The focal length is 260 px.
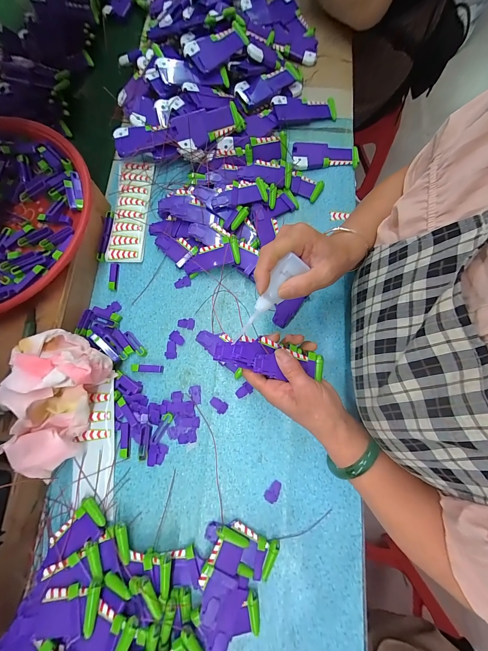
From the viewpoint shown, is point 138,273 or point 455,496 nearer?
point 455,496

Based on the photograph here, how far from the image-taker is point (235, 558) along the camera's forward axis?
321 millimetres

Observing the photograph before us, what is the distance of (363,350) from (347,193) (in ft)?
1.050

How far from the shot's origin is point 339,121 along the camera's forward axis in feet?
1.636

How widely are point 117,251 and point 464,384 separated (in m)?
0.466

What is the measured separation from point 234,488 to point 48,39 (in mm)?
897

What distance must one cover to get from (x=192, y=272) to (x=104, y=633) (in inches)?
17.12

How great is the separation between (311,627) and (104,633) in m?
0.234

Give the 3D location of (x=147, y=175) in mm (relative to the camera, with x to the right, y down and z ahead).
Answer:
(-169, -263, 460)

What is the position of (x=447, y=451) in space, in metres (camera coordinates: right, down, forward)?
(0.162, 0.101, 0.210)

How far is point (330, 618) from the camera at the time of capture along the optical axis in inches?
12.50

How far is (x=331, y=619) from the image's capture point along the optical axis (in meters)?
0.318

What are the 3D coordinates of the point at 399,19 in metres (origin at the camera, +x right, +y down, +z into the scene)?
(0.316, -0.622, 0.535)

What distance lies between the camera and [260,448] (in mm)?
365

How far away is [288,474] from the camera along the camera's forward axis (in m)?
0.358

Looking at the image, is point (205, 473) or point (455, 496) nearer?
point (455, 496)

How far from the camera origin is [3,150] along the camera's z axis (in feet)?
1.251

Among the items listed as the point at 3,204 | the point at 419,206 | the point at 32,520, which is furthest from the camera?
the point at 3,204

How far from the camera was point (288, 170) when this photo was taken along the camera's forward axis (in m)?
0.446

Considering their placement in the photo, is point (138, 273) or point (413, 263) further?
point (138, 273)

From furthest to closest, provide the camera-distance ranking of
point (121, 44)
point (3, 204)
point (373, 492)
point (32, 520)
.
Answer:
1. point (121, 44)
2. point (3, 204)
3. point (32, 520)
4. point (373, 492)

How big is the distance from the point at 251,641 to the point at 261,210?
1.891 ft

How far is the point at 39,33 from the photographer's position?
21.01 inches
